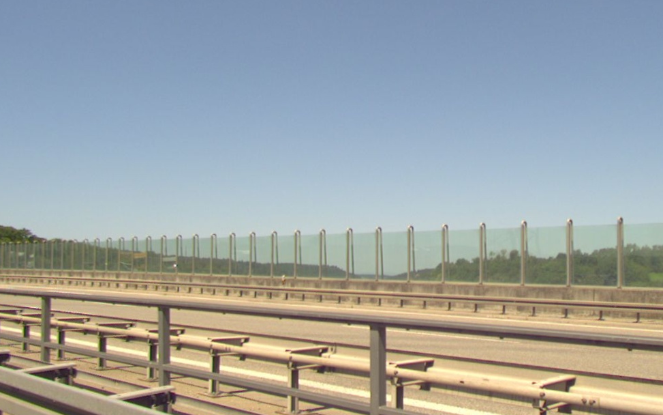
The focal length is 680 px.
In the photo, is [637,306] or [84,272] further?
[84,272]

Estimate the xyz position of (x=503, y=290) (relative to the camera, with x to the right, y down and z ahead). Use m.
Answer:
(6.97, 3.23, 26.80)

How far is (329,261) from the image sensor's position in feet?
115

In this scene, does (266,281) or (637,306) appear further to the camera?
(266,281)

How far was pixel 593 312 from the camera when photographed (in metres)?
22.6

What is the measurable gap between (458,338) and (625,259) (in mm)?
9553

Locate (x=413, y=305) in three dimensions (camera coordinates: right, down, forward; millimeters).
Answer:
(3719, 4268, 30228)

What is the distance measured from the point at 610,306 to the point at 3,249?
6203cm

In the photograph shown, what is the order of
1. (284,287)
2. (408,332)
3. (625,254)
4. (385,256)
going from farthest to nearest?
(284,287)
(385,256)
(625,254)
(408,332)

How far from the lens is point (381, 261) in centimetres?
3201

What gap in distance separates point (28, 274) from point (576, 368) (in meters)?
61.3

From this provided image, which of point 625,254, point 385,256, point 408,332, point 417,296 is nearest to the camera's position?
point 408,332

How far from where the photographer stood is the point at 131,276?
49.9 m

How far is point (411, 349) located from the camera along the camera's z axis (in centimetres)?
1414

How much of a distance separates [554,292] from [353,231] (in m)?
11.5

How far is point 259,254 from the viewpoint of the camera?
38974mm

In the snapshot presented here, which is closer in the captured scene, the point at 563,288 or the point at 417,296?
the point at 563,288

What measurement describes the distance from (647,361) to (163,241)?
38.5 m

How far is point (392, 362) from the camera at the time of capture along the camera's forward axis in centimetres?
1174

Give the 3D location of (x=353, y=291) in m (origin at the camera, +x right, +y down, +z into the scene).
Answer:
(1.09, 3.96, 33.00)

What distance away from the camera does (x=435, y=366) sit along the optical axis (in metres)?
11.2

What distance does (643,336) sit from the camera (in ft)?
60.6

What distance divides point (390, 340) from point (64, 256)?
48.4 metres
